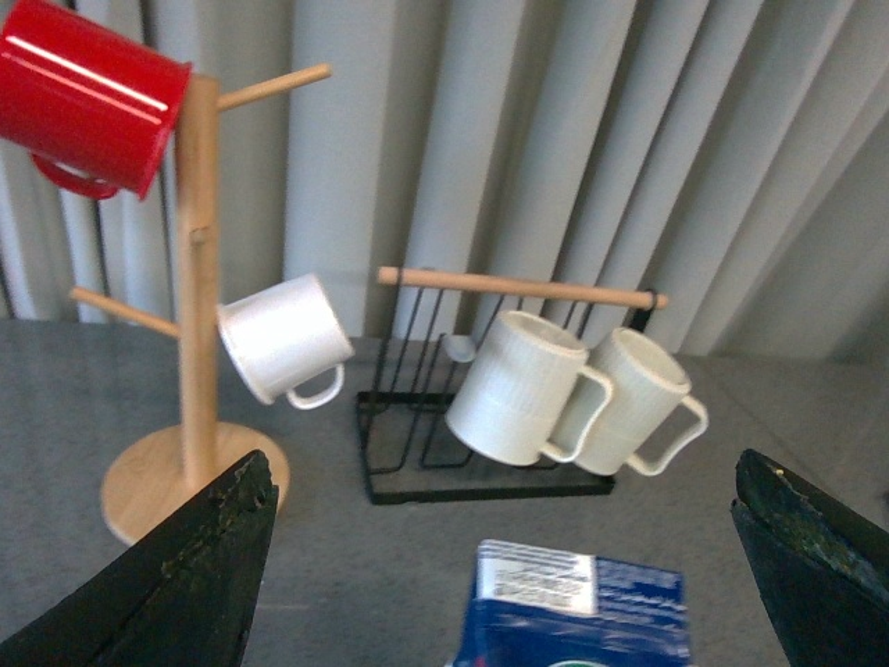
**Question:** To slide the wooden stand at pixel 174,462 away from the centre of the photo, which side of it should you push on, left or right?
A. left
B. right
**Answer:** B

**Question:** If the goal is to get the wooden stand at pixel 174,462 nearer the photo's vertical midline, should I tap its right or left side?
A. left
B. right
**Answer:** A

